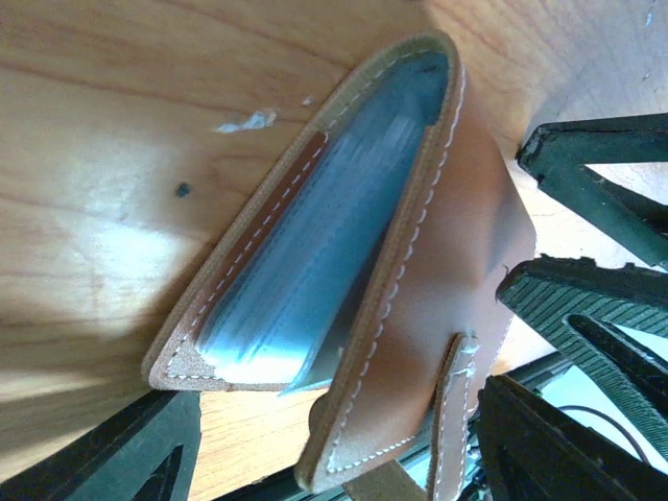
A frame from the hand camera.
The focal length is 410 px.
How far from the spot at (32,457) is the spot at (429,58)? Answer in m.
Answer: 0.109
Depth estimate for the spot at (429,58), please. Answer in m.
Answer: 0.068
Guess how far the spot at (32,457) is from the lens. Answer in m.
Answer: 0.083
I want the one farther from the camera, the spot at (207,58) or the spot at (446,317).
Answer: spot at (446,317)
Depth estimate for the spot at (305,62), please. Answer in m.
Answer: 0.066
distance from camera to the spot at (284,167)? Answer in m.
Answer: 0.073
